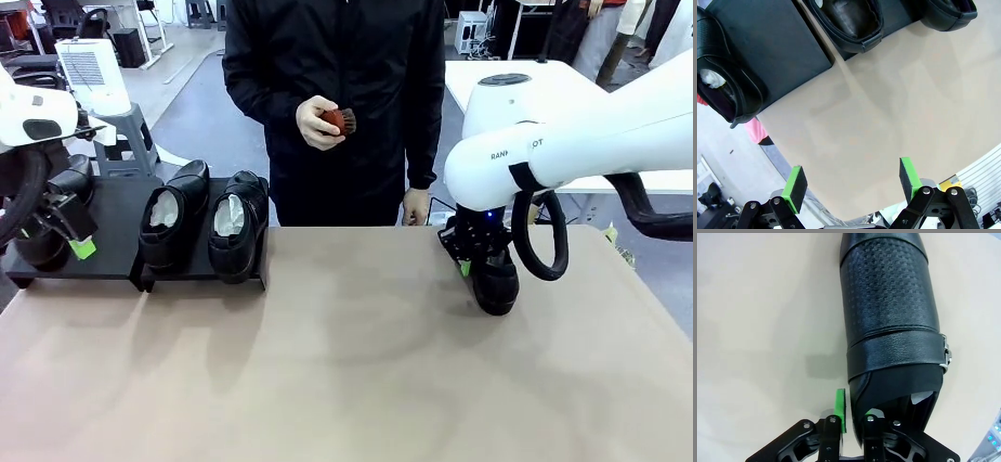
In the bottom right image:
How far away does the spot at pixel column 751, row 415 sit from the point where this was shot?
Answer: ~215 millimetres
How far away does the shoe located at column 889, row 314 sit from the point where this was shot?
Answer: ~108 millimetres
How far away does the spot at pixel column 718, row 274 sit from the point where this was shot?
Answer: ~143 millimetres
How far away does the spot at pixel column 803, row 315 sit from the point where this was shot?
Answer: ~171 millimetres
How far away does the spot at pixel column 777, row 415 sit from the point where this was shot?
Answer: ~217 millimetres
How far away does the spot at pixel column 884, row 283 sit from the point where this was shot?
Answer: ~111 millimetres
